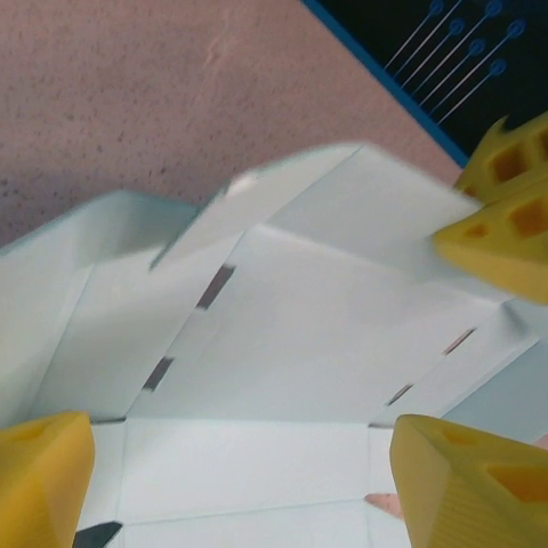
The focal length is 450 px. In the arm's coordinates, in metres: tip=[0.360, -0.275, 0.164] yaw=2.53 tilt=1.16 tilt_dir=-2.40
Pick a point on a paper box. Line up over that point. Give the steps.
Paper box: pixel (243, 343)
Spot straight below the gripper: (119, 506)
Error right in the image: about 0.026 m
Error up in the image: about 0.052 m
Image right, in the arm's axes = (cos(yaw), sin(yaw)) = (cos(2.53), sin(2.53)) = (-0.819, 0.574)
Image up, in the arm's axes = (-sin(yaw), cos(yaw)) = (-0.574, -0.819)
Move = error right * image right + error up * image up = 0.026 * (-0.819, 0.574) + 0.052 * (-0.574, -0.819) = (-0.051, -0.028) m
Goal = tip + move = (0.360, -0.275) + (-0.051, -0.028) = (0.309, -0.303) m
Distance to move = sqrt((-0.051)^2 + (-0.028)^2) = 0.058 m
Lined up already (within 0.02 m)? 0.058 >= 0.02, so no
